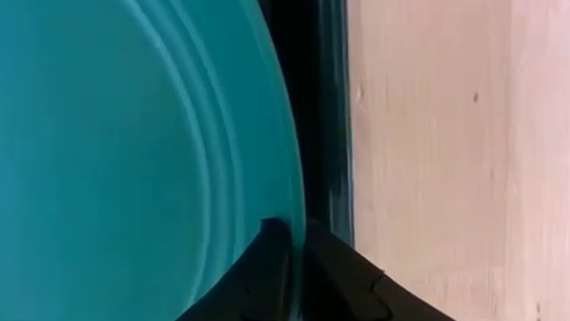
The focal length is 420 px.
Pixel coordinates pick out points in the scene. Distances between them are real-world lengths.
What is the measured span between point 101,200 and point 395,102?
11.1 centimetres

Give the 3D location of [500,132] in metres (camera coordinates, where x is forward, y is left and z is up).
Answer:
(0.153, -0.074, 0.010)

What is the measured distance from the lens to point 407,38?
14.6cm

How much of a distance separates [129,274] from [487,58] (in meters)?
0.146

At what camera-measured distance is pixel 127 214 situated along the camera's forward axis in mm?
148

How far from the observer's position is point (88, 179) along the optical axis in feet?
0.481

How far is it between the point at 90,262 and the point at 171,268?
3.2 centimetres

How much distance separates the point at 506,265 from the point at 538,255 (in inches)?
0.45

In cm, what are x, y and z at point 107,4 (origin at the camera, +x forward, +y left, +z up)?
(13.4, 5.8, 5.1)

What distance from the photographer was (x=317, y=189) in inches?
5.75

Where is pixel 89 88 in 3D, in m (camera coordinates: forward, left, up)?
(0.141, 0.068, 0.025)

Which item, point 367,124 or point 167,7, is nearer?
point 167,7

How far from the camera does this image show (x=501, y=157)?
15.5 centimetres

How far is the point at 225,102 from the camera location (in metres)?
0.134

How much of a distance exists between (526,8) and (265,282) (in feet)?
0.422

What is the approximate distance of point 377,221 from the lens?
16.2 centimetres

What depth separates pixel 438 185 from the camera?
158 millimetres

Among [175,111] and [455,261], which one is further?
[455,261]

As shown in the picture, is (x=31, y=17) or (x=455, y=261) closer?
(x=31, y=17)

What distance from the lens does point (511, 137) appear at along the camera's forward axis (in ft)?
0.503

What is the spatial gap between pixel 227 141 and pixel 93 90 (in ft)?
0.167
